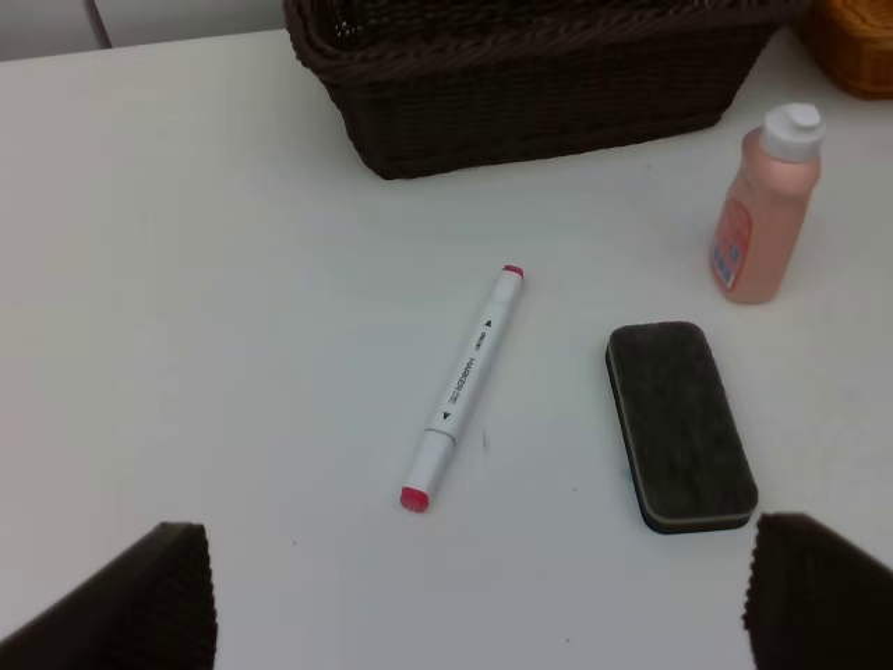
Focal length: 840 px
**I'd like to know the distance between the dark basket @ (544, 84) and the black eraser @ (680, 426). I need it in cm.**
21.8 centimetres

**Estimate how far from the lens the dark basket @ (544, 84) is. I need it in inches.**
19.8 inches

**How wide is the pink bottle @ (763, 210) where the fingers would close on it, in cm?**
4.0 centimetres

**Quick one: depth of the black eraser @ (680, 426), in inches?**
16.7 inches

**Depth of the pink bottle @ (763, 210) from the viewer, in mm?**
430 millimetres

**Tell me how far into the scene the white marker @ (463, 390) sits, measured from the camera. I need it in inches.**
17.6 inches

